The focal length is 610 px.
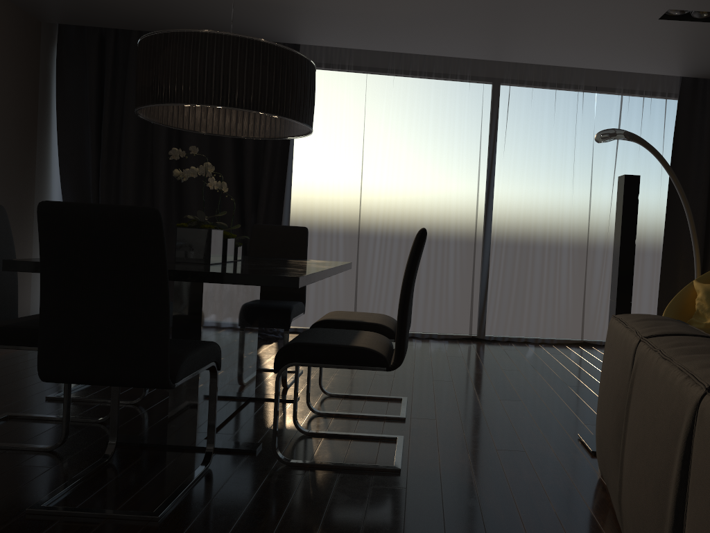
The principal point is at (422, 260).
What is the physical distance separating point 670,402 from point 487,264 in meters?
4.39

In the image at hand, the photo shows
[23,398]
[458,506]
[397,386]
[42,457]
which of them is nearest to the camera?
[458,506]

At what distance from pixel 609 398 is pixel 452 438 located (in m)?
0.95

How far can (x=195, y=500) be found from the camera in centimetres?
204

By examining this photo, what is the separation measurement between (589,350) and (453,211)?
5.89 ft

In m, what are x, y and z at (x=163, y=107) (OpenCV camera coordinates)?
(-1.12, -0.66, 2.64)

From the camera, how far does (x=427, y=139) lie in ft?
18.8

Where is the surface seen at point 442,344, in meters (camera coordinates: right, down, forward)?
(0.18, 0.76, 5.49)

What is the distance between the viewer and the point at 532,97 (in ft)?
19.0

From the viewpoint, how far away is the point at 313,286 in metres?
5.64

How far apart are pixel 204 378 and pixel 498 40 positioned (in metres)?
3.43

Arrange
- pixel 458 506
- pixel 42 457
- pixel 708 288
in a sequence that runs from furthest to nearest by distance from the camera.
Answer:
pixel 708 288 > pixel 42 457 > pixel 458 506

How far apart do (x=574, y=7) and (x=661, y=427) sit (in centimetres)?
334

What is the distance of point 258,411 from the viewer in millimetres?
3095

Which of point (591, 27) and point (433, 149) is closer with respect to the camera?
point (591, 27)

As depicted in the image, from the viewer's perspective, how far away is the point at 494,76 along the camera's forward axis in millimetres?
5727

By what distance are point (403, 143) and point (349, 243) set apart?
1.07 meters

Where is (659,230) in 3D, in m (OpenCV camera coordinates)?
(2.32, -0.29, 5.97)

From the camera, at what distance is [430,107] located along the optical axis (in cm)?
571

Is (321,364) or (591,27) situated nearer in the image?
(321,364)

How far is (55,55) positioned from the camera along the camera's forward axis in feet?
16.9

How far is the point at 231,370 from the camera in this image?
115 inches

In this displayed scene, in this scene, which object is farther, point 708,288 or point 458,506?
point 708,288
